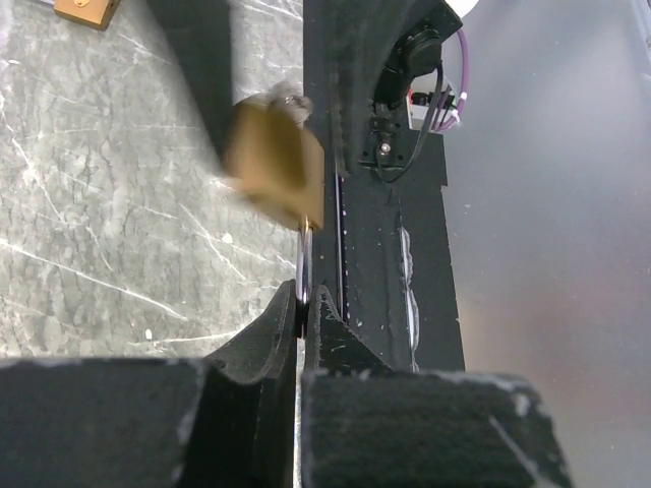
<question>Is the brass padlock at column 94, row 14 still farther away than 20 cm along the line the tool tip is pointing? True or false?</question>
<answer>true</answer>
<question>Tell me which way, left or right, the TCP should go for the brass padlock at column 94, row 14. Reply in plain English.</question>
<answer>With respect to the fingers, the brass padlock at column 94, row 14 is located on the left.</answer>
